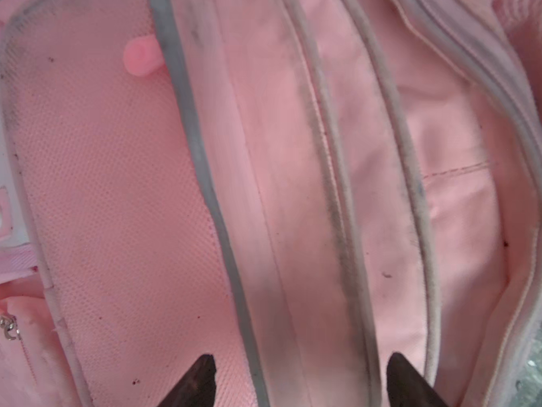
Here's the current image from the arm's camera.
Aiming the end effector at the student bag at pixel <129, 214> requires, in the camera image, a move up.
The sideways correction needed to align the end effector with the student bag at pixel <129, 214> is 7.5 centimetres left.
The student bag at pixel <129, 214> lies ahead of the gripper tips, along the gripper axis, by 4.9 centimetres.
